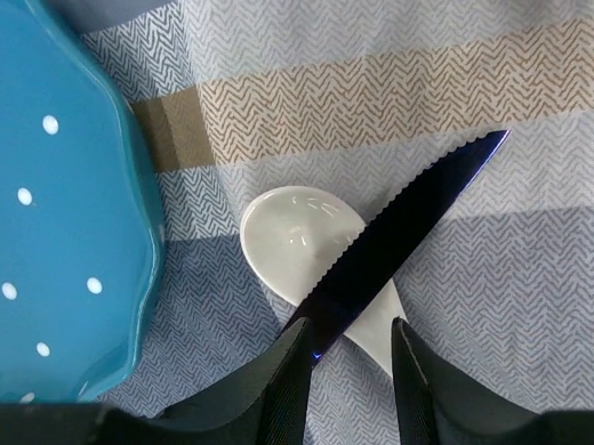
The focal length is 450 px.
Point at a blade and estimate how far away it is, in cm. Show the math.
Pixel: (372, 257)
Edge pixels: (376, 217), (413, 249)
Apparent size = √((413 − 376)² + (249 − 217)²) = 49 px
True size ≈ 1.7 cm
Distance from the camera = focal length × true size ÷ apparent size = 450 × 1.7 ÷ 49 = 15.6 cm
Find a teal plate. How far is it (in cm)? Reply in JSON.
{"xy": [75, 219], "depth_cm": 18.2}
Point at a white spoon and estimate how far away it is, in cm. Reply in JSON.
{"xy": [297, 228], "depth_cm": 16.0}
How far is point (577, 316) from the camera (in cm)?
14.7
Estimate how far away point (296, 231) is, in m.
0.160
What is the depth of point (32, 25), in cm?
16.0
